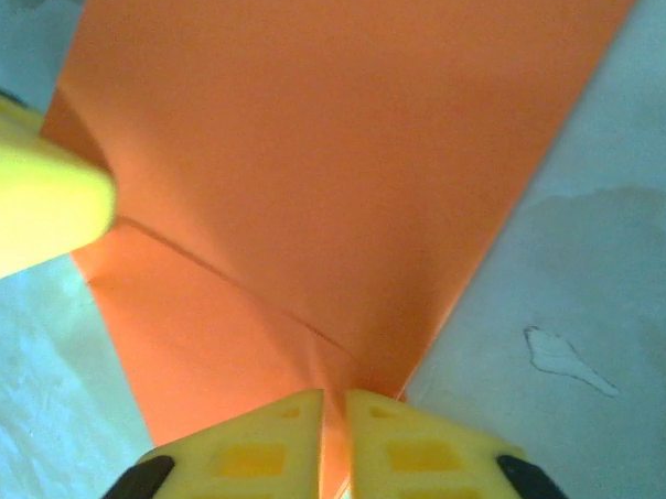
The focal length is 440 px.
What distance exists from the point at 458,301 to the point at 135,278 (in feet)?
0.268

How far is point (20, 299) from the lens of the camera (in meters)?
0.148

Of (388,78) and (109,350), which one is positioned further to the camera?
(109,350)

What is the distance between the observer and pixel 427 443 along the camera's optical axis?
71 millimetres

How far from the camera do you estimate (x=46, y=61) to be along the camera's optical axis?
4.91 inches

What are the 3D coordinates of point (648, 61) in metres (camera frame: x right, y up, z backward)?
(0.047, 0.028, -0.064)

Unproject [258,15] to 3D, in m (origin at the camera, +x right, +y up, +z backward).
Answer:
(-0.015, 0.048, -0.089)

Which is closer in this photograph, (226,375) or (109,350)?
(226,375)

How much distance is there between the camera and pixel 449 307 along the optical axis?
0.082 meters

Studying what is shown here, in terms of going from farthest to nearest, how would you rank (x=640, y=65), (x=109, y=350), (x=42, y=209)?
(x=109, y=350) > (x=42, y=209) > (x=640, y=65)

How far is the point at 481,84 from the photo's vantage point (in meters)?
0.074

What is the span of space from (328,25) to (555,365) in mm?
75

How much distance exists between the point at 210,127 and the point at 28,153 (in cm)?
3.6

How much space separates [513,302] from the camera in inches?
3.03

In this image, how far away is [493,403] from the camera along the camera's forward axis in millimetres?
81

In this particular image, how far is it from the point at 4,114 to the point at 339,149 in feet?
0.269

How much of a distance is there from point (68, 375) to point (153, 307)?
5.5 cm

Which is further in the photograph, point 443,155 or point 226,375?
point 226,375

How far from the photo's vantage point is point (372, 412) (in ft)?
0.258

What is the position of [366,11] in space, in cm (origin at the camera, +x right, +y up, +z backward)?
(0.6, 4.4, -8.0)

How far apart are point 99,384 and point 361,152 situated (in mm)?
111

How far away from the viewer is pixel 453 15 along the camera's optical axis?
7.4 centimetres

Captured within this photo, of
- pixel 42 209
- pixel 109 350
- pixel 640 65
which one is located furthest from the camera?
pixel 109 350
